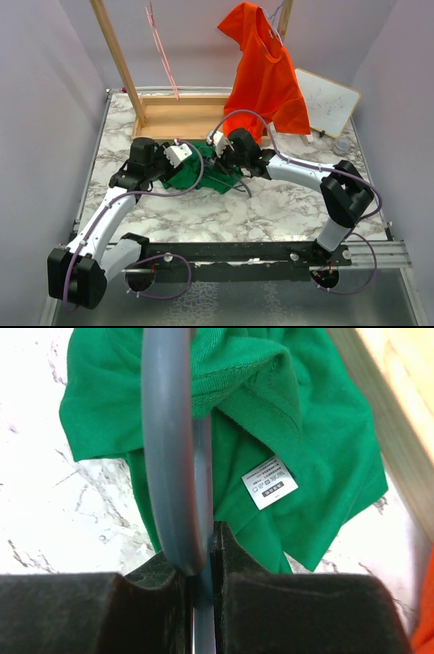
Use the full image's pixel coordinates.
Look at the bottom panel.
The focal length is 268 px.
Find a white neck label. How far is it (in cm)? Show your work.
Position in the image: (269, 482)
Edges: (258, 466), (279, 499)
Span in pixels = √((279 - 258)² + (499 - 466)²) = 39 px
Real span ≈ 2.9 cm
Distance = focal length × real span / span in pixels = 268 × 2.9 / 39 = 19.9 cm
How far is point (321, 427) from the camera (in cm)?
20.8
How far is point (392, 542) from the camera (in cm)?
22.6
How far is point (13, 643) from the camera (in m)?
0.029
